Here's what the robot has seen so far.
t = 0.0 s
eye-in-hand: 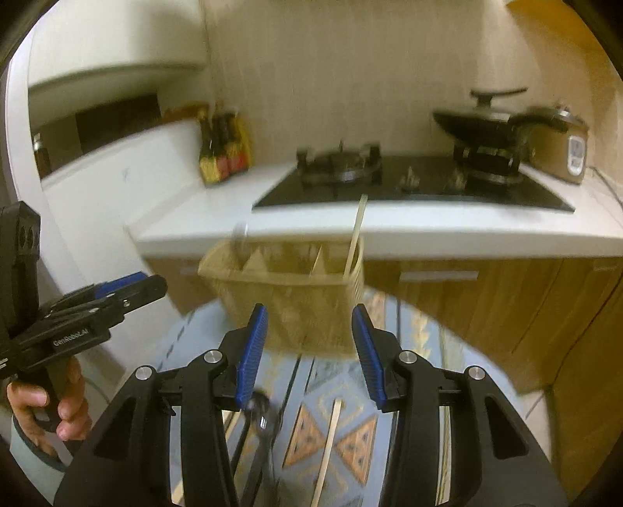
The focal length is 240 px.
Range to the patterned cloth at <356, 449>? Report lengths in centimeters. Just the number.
19.0
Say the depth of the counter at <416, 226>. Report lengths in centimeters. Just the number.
31.8
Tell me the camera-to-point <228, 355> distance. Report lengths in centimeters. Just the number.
8.0
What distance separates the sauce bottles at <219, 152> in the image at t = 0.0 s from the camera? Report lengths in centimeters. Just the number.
70.6
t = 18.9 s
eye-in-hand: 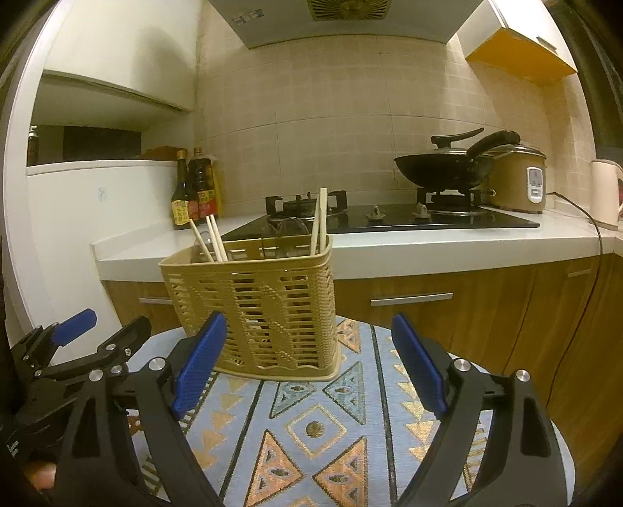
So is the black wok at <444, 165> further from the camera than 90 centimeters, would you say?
No.
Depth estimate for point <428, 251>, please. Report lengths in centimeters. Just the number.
32.4
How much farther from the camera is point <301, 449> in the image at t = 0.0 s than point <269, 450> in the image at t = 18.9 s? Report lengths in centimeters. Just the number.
4.4
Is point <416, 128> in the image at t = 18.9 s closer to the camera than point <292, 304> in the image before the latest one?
No.
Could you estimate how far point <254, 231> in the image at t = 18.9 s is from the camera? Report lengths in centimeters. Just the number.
50.2
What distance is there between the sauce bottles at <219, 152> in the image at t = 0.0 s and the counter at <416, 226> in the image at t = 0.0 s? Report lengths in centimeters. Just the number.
66.7
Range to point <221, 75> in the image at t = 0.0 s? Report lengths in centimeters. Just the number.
72.2
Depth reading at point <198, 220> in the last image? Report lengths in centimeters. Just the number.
75.4
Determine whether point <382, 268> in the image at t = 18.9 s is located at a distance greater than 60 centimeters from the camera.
No.
